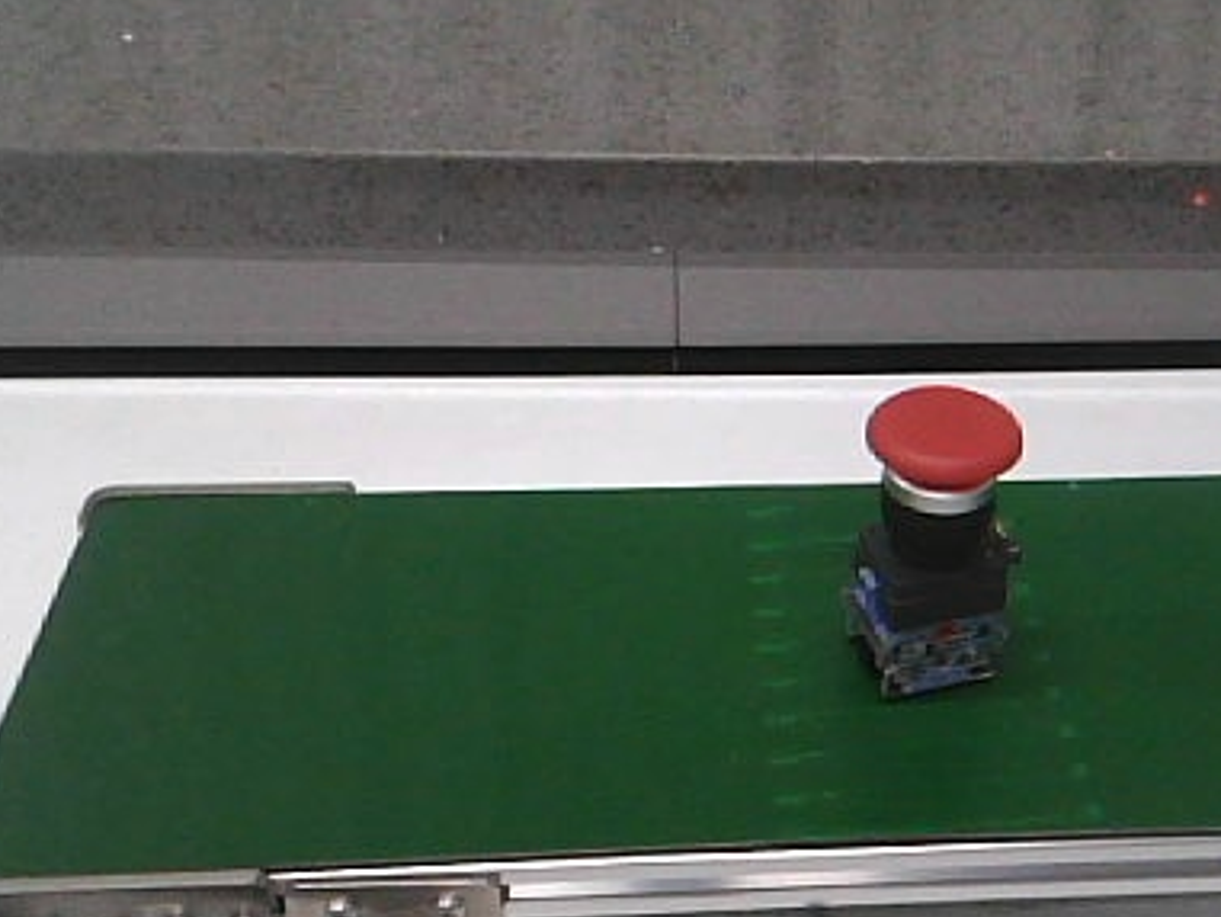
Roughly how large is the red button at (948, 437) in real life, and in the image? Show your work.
Actual size ≈ 3.7 cm
Opposite edges: (866, 437), (1020, 437)
Size in pixels = 1020 − 866 = 154 px
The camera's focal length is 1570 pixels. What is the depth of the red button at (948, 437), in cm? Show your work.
Distance from the camera = focal length × actual size / size in pixels = 1570 × 3.7 / 154 = 37.7 cm
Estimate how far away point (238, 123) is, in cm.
60.4
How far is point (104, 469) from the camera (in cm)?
59.6
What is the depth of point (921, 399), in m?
0.386
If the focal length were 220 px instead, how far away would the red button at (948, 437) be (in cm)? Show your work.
Distance from the camera = focal length × actual size / size in pixels = 220 × 3.7 / 154 = 5.3 cm
